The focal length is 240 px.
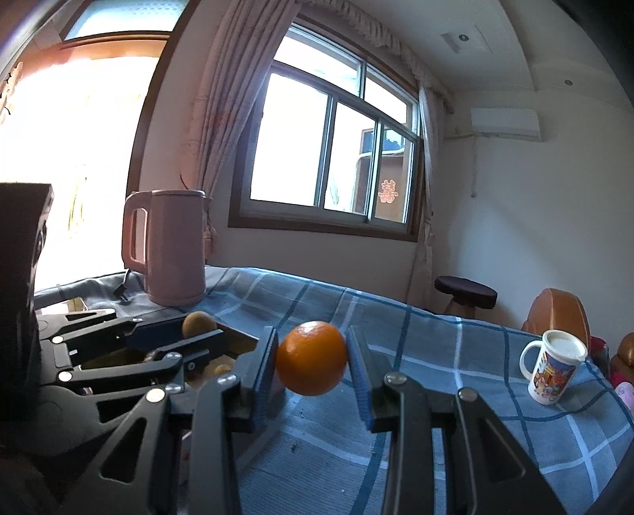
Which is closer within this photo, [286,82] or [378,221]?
[286,82]

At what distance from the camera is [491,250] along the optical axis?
6.258ft

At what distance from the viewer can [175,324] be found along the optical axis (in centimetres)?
14.8

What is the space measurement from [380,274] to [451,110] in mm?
2123

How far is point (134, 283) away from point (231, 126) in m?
0.855

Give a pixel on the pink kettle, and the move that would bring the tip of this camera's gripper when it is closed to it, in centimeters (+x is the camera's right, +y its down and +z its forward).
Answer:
(170, 246), offset (-26.7, -8.4, 28.3)

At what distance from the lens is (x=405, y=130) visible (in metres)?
1.876

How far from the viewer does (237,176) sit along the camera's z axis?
115.3 centimetres

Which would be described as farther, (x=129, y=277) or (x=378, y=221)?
(x=378, y=221)

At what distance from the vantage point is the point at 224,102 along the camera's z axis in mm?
884

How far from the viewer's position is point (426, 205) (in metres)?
2.200

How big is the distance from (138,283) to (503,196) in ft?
8.977

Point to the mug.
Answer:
(553, 372)

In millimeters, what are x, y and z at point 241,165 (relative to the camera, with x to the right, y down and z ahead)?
(-352, -553, 1151)

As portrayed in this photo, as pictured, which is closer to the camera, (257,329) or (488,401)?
(488,401)

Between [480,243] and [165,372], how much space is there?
2.643 meters

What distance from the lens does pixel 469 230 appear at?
2.091 metres

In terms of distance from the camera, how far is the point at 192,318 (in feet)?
0.488

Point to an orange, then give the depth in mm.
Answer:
(311, 363), 101 mm

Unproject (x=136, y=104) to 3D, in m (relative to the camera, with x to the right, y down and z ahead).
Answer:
(-0.856, -0.824, 0.747)
